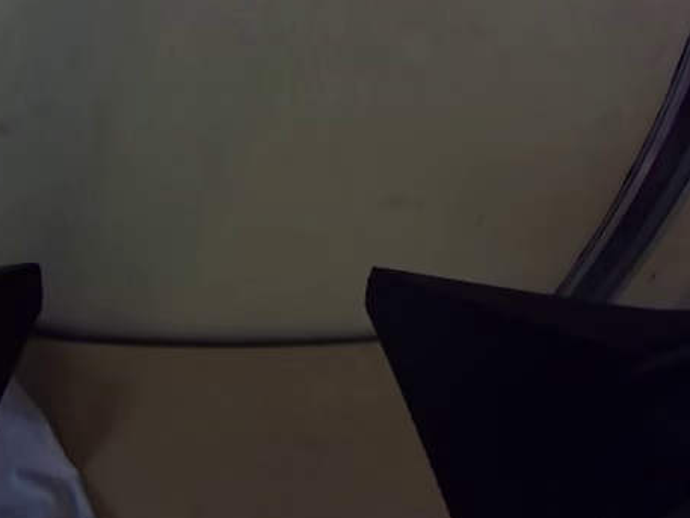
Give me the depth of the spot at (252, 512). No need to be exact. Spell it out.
thirty-two centimetres

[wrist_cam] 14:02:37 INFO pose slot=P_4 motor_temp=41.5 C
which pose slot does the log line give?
the log line gives the pose slot as P_4.

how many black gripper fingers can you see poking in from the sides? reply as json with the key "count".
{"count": 2}

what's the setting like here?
it's a dimly lit spot with a plain tan surface below and a plain greyish one above it.

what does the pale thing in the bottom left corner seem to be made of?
it looks like some kind of soft fabric.

